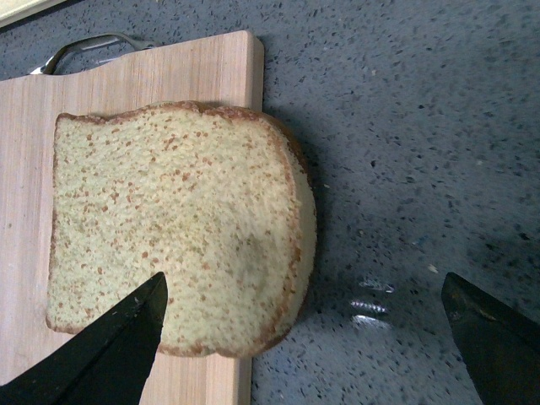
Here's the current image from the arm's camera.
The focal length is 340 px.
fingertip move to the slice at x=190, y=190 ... left 4.1 cm, up 0.7 cm, forward 4.7 cm
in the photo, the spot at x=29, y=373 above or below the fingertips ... below
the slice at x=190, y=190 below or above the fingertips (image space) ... above
